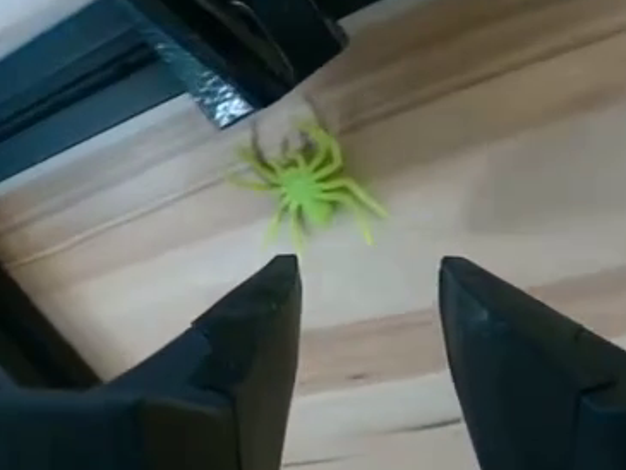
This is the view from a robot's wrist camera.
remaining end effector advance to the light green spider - 1.6 centimeters
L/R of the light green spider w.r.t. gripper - left
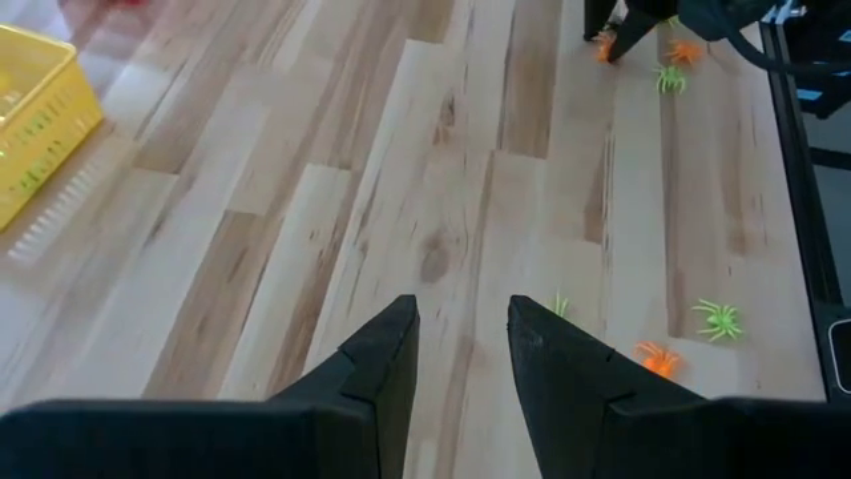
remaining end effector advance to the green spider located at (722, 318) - 14.9 centimeters
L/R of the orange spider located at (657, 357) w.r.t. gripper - right
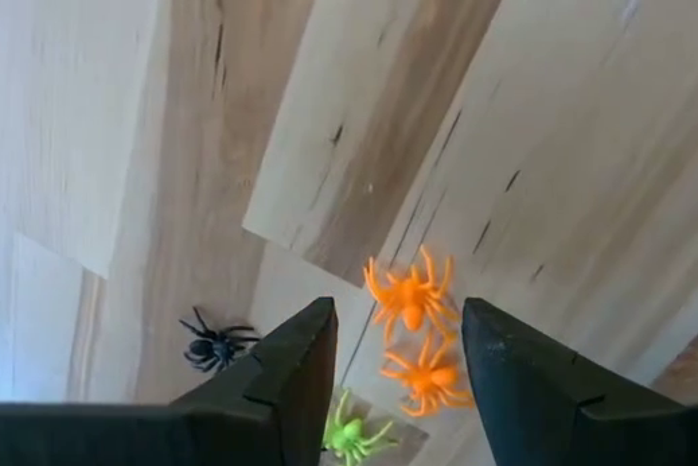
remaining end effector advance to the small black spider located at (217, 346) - 4.0 centimeters
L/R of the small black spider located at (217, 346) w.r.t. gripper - left
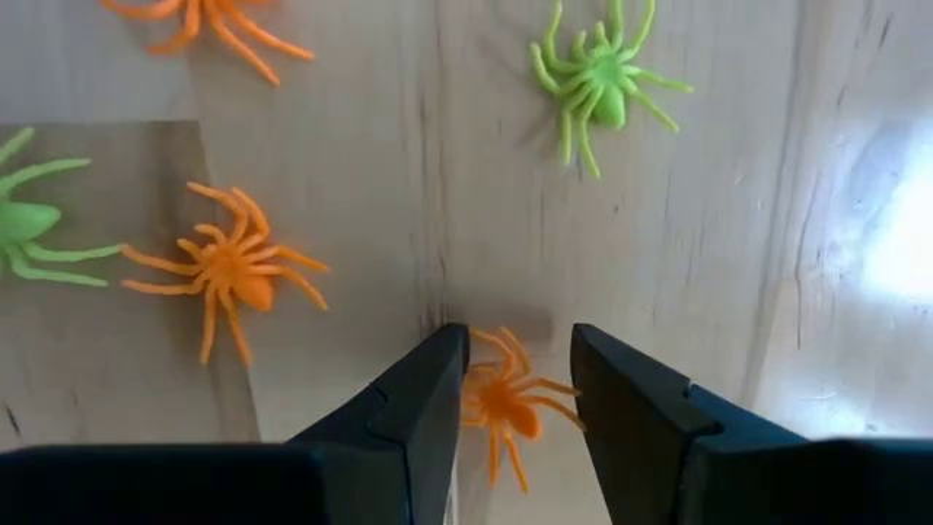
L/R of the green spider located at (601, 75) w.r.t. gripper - right
